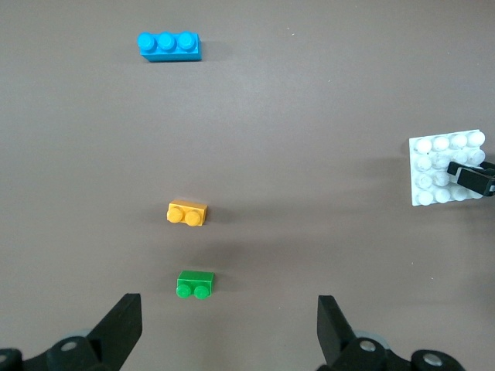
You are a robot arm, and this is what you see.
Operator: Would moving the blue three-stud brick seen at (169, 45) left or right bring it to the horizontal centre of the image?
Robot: right
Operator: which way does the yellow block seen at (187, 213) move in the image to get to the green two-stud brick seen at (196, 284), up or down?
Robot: down
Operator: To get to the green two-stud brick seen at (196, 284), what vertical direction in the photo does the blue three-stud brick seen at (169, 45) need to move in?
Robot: down
